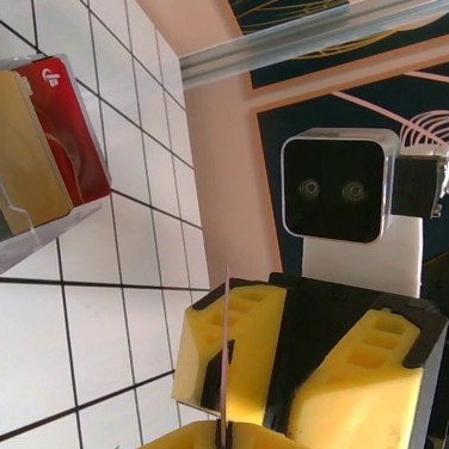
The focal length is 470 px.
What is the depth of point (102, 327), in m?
0.425
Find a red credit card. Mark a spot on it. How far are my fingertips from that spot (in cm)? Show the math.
Where the fingertips would meet: at (223, 447), depth ~ 9.4 cm
Red credit card: at (55, 98), depth ~ 28.8 cm
Forward = object depth - fingertip depth = 28.8 - 9.4 = 19.4 cm
Right of the fingertips ~ -10.0 cm
Down from the fingertips ~ -14.2 cm
Distance = sqrt(forward**2 + right**2 + down**2) = sqrt(19.4**2 + (-10.0)**2 + (-14.2)**2) = 26.0 cm
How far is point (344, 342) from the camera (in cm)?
14.6
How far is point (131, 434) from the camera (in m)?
0.444
